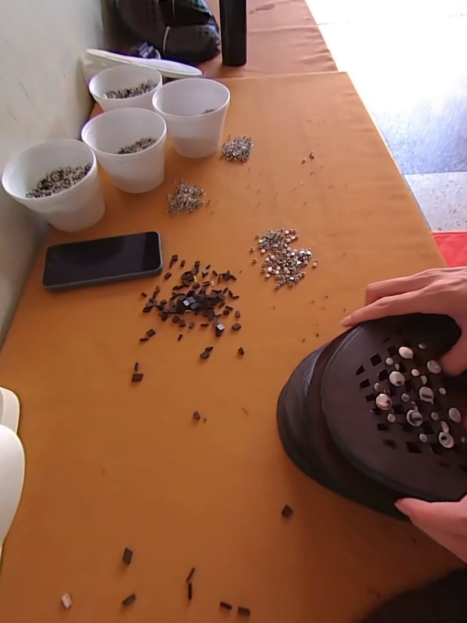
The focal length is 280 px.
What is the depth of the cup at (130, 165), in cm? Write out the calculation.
Edge pixels: (81, 137), (166, 137)
Real size ≈ 14.4 cm
Apparent size = 166 - 81 = 85 px
Depth = focal length × real size / apparent size = 280 × 14.4 / 85 = 47.4 cm
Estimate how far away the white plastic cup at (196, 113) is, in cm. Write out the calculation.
Edge pixels: (192, 77), (192, 158)
Real size ≈ 14.9 cm
Apparent size = 158 - 77 = 81 px
Depth = focal length × real size / apparent size = 280 × 14.9 / 81 = 51.5 cm
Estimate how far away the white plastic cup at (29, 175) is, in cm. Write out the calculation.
Edge pixels: (1, 185), (101, 185)
Real size ≈ 15.3 cm
Apparent size = 101 - 1 = 100 px
Depth = focal length × real size / apparent size = 280 × 15.3 / 100 = 42.8 cm
